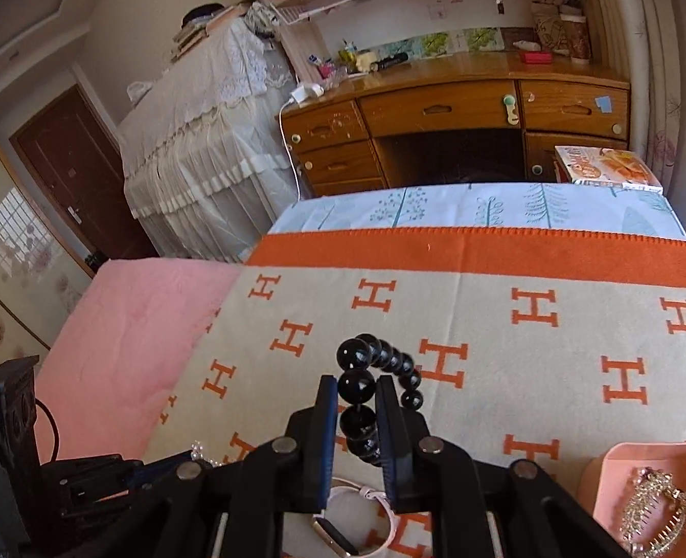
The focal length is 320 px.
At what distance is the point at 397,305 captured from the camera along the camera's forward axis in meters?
0.329

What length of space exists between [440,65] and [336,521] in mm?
1212

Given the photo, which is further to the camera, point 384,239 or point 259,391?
point 384,239

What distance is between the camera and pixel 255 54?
39.25 inches

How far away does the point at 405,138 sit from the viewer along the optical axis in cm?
101.0

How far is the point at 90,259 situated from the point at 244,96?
7.310ft

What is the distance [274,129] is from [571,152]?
1.085 meters

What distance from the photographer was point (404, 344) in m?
0.291

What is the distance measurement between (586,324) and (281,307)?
0.351 m

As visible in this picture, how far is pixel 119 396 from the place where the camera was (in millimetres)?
636

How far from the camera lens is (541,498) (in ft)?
0.150

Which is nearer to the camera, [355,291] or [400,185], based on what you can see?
[355,291]

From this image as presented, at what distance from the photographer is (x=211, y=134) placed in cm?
116.3

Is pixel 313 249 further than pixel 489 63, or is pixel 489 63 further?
pixel 489 63

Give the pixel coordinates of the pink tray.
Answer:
(610, 483)

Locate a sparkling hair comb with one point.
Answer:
[656,518]

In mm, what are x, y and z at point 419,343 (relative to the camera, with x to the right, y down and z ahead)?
(73, 61, 285)

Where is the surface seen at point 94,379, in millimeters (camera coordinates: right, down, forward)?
(-821, 307, 745)

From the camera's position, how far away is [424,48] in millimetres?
1064
